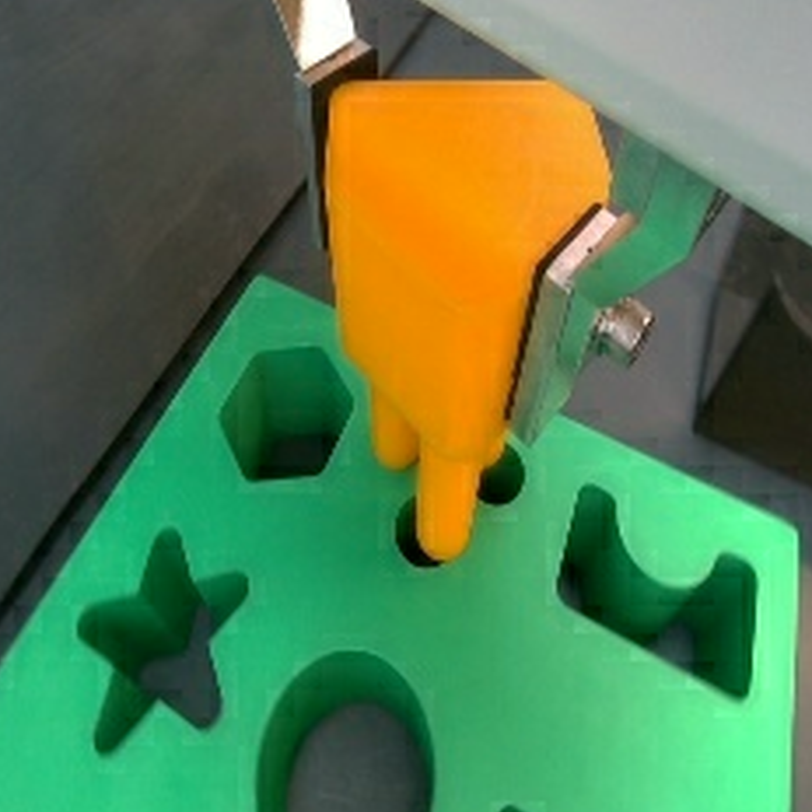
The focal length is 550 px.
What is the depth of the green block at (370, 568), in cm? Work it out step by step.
Real size ~ 24.7 cm
Edge pixels: (68, 568), (796, 568)
Size in the image = 796 - 68 = 728 px
Distance from the camera = focal length * real size / size in the image = 550 * 24.7 / 728 = 18.7 cm
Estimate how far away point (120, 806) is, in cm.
15.5
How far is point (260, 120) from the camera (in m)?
0.33
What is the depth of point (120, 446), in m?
0.27
